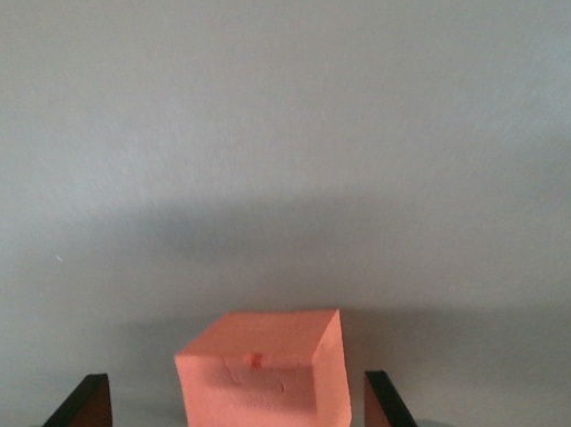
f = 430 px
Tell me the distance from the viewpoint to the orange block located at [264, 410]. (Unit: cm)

16 cm

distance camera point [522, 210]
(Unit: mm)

189 mm

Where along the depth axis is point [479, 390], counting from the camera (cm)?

21 cm

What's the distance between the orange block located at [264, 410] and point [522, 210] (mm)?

137 mm

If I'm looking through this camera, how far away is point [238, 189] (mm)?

225 mm

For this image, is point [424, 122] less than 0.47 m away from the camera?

yes

